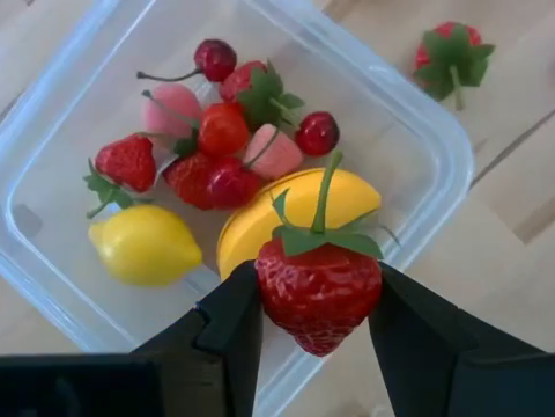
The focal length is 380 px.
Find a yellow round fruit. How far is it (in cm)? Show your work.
Position in the image: (146, 246)
Edge pixels: (105, 266), (186, 226)
Apparent size = √((186 − 105)² + (266 − 226)²) = 90 px
Real size ≈ 4.7 cm
Distance = focal length × real size / apparent size = 380 × 4.7 / 90 = 19.8 cm
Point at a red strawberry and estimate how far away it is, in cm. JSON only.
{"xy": [319, 291], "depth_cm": 8.5}
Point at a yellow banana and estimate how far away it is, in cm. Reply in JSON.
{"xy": [300, 209], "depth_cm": 18.4}
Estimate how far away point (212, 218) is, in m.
0.224
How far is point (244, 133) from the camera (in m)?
0.202
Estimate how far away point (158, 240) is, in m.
0.195
